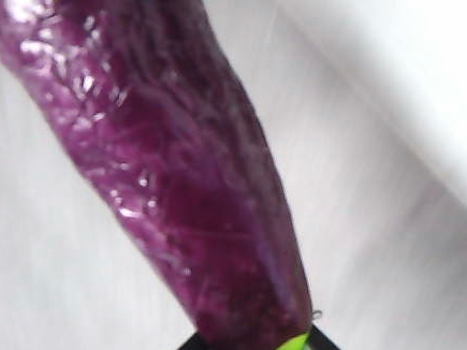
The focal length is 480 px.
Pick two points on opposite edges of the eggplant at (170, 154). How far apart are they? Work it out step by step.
Real span ≈ 3.5 cm
Opposite edges: (107, 202), (248, 98)
Apparent span = √((248 - 107)² + (202 - 98)²) = 175 px
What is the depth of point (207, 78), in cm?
8.9
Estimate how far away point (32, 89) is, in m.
0.084
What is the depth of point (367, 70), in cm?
20.7
